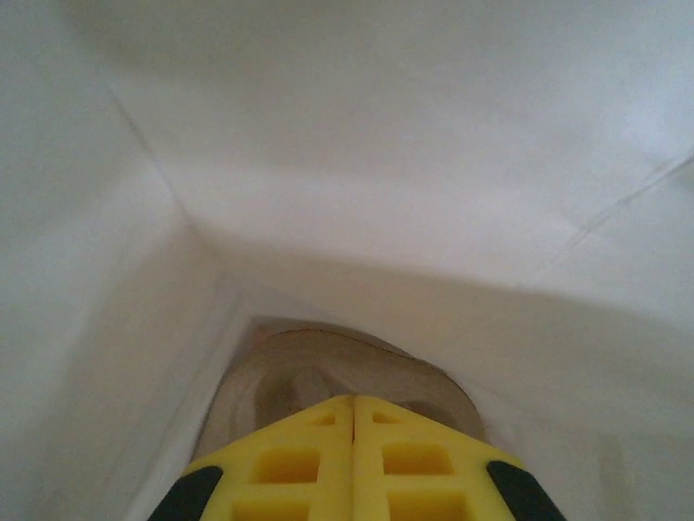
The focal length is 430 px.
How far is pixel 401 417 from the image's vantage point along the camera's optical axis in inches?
3.16

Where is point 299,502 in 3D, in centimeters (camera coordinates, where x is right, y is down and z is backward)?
(-0.6, 3.3, -5.7)

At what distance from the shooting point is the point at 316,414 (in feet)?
0.270

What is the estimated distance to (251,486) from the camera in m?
0.059

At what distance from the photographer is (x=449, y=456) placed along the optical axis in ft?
0.217

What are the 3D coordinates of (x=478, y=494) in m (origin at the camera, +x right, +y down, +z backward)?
(0.017, 0.031, -0.056)

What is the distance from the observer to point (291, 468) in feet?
0.233

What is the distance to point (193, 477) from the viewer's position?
0.060 m

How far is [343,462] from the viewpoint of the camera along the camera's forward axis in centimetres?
6.4

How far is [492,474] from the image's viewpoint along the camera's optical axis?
0.198ft

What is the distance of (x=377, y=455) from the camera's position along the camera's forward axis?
66 millimetres

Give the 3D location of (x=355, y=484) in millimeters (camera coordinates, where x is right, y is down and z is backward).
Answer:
(1, 31, -59)

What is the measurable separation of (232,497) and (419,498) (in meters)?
0.025

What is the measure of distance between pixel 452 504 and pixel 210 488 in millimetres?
33
